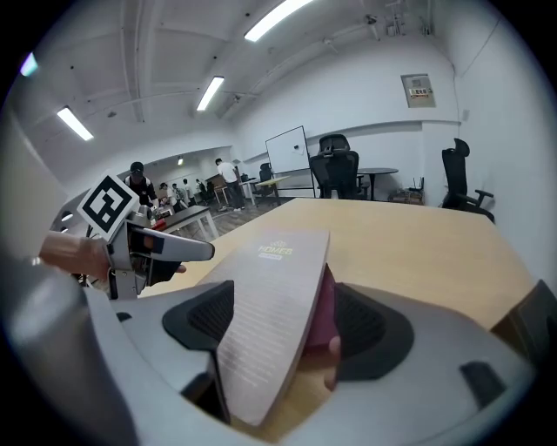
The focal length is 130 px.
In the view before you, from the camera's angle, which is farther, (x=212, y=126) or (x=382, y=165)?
(x=212, y=126)

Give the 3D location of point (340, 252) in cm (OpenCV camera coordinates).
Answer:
(13.9, 7.7, 29.8)

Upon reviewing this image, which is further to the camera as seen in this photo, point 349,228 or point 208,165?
point 208,165

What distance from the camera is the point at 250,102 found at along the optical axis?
9.700 feet

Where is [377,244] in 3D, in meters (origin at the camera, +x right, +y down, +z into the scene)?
(0.237, 0.060, 0.287)

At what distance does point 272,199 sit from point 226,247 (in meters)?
3.907

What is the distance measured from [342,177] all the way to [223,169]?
10.269 feet

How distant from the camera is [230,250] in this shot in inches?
16.07

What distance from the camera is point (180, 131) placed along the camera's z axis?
2847mm

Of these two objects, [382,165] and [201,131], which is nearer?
[382,165]

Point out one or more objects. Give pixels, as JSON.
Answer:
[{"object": "grey book", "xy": [274, 280]}]

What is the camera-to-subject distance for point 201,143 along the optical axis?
337.5 centimetres

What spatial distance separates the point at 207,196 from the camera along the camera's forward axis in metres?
5.132

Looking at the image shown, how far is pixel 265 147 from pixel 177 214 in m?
2.942

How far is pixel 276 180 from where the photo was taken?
99.38 inches

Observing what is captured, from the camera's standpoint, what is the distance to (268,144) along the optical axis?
3.085m

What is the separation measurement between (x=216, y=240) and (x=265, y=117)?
3716 millimetres

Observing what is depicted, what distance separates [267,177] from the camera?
3443 mm
